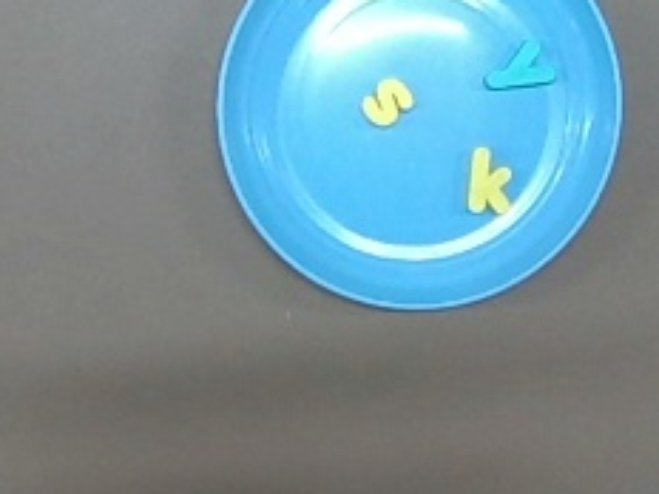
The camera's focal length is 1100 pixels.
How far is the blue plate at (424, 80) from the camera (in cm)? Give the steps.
Actual size ≈ 19.6 cm
Edges: (220, 106), (620, 106)
Size in pixels = 620 - 220 = 400 px
Distance = focal length × actual size / size in pixels = 1100 × 19.6 / 400 = 53.9 cm
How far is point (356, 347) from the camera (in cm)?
57.5
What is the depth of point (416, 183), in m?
0.556
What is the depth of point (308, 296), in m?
0.571
